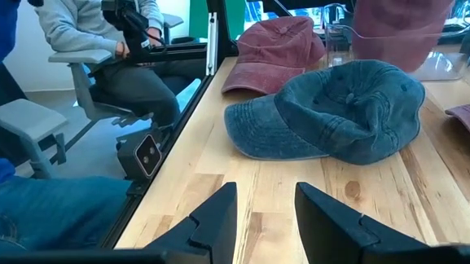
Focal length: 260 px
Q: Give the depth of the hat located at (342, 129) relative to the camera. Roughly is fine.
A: 31 centimeters
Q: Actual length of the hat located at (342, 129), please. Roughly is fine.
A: 25 centimeters
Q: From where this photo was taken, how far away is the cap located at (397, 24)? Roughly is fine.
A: 42 centimeters
